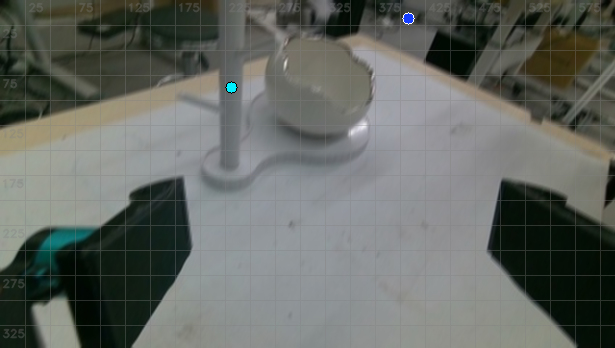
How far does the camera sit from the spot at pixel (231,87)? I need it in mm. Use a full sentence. The distance from the camera to the spot at pixel (231,87) is 271 mm.
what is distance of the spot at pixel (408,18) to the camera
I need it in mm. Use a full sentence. The distance between the lens and the spot at pixel (408,18) is 3458 mm.
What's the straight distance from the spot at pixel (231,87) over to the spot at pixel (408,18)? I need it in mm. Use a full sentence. The distance from the spot at pixel (231,87) to the spot at pixel (408,18) is 3776 mm.
